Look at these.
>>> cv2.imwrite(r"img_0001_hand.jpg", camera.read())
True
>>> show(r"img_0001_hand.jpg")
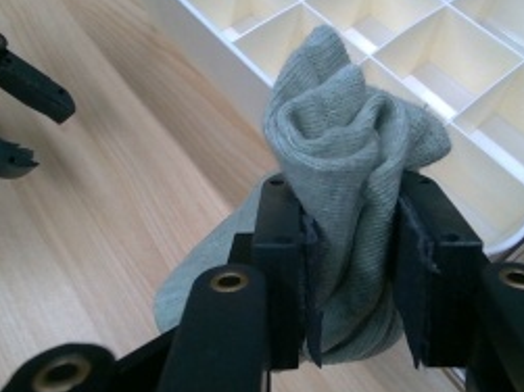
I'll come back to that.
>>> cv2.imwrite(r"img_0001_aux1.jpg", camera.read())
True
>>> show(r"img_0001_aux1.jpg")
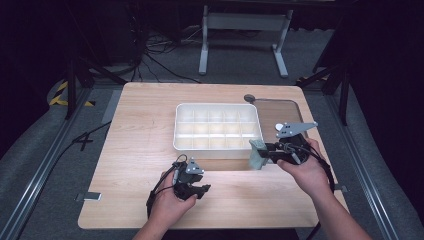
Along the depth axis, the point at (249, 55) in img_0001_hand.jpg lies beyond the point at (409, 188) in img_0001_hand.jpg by 18 centimetres.
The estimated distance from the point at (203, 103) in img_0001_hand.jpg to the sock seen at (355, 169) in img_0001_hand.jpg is 23 centimetres.
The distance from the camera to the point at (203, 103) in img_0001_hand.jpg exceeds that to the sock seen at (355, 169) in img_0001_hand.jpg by 22 centimetres.
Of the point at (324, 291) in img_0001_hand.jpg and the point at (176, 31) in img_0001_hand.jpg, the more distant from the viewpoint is the point at (176, 31) in img_0001_hand.jpg.
